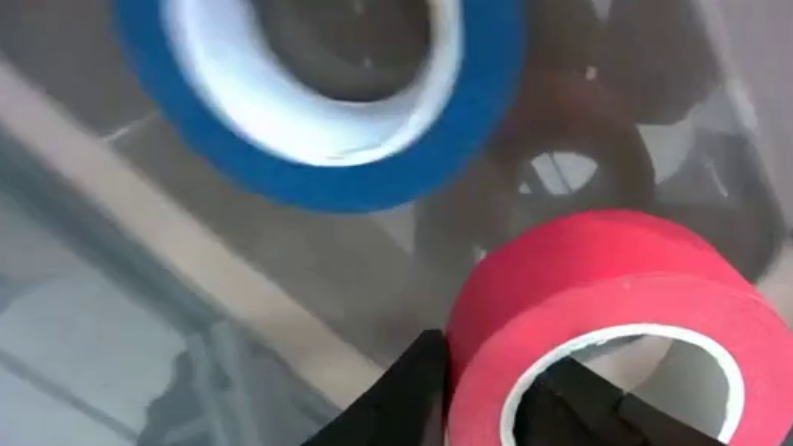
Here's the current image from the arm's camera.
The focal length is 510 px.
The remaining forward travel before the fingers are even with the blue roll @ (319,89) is 1.9 centimetres.
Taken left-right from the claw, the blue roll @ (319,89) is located 3.7 centimetres left.
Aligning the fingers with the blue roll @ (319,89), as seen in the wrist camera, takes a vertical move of 5.5 centimetres up.
